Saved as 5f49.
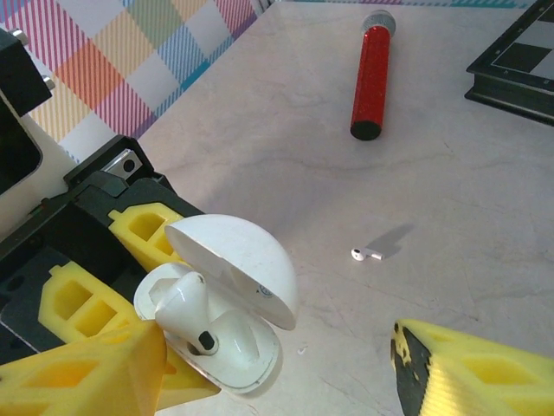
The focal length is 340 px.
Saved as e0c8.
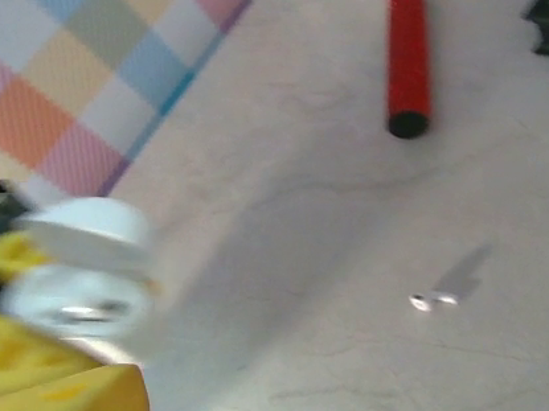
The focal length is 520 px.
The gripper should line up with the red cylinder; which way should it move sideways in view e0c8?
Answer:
Right.
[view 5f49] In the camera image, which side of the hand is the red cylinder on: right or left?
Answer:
Right.
